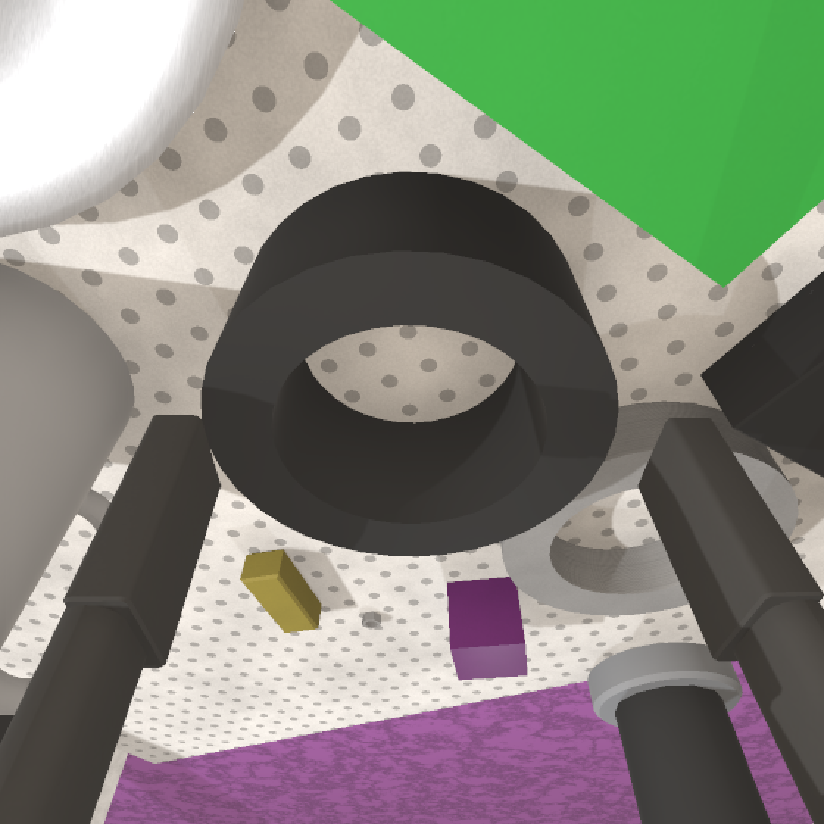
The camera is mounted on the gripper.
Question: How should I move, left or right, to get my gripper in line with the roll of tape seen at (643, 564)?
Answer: right

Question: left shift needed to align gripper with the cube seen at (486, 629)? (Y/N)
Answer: N

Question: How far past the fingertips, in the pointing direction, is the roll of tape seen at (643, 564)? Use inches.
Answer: 2.3

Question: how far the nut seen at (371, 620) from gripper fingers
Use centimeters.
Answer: 21.3

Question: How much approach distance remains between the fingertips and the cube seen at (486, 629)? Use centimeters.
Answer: 4.5

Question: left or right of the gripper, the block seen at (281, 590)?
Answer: left

